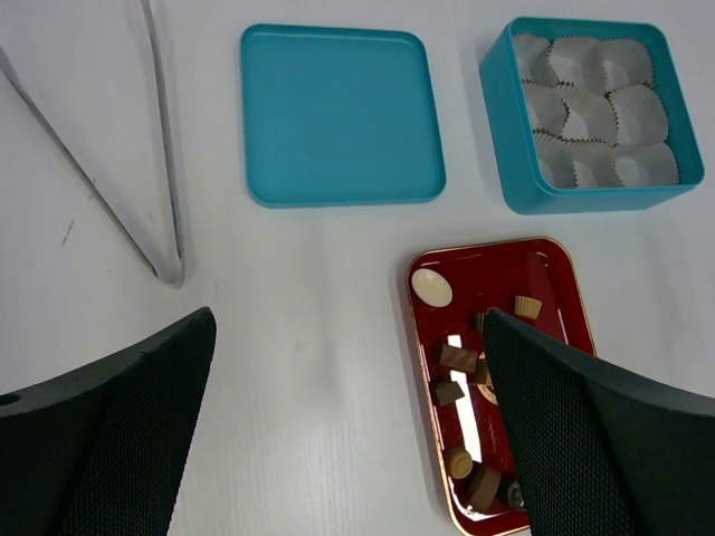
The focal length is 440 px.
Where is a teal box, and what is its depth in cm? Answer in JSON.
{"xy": [559, 200], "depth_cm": 40.4}
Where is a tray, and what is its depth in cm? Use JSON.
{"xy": [503, 269], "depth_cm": 41.6}
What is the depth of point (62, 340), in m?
0.334
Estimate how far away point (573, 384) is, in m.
0.092
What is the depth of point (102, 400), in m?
0.083
